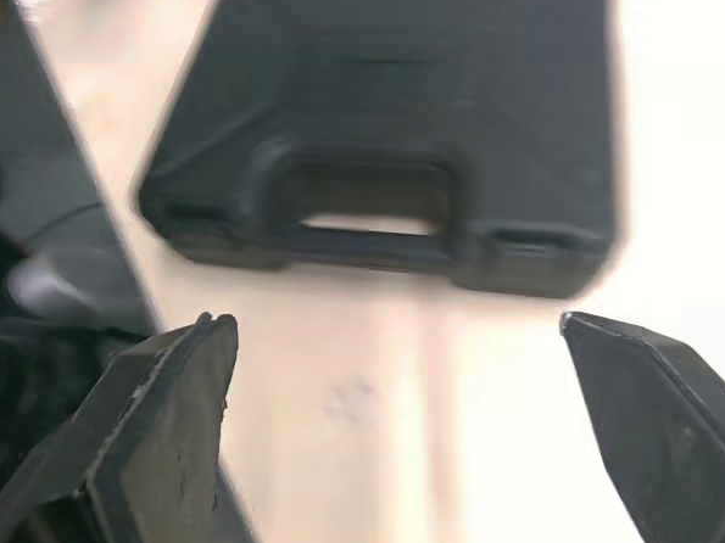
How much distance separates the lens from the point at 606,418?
8.4cm

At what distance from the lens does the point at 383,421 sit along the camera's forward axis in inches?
8.70

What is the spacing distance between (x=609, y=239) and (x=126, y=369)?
182 millimetres

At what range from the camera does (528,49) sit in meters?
0.23

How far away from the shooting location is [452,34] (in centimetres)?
24.0

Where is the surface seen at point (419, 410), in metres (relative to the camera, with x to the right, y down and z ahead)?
(0.026, 0.065, 0.220)

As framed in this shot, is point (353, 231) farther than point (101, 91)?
No

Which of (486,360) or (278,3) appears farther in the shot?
(278,3)

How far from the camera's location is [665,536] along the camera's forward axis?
2.66 inches

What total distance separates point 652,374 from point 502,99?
0.18 metres

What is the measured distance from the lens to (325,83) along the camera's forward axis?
0.24 m

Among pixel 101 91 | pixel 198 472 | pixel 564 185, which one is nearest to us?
pixel 198 472

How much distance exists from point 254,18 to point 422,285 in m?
0.18

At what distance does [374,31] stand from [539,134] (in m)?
0.11

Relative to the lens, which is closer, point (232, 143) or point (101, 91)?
point (232, 143)

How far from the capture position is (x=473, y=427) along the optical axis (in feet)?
0.70

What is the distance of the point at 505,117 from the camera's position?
214 mm

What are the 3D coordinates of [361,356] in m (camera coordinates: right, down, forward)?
(-0.001, 0.042, 0.235)

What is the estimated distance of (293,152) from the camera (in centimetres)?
22.6

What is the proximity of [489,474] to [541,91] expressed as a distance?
0.567 ft

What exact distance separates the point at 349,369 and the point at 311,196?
0.296 ft

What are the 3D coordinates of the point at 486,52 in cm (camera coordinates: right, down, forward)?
(6.0, -10.6, 23.2)

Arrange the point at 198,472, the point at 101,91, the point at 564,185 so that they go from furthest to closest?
1. the point at 101,91
2. the point at 564,185
3. the point at 198,472
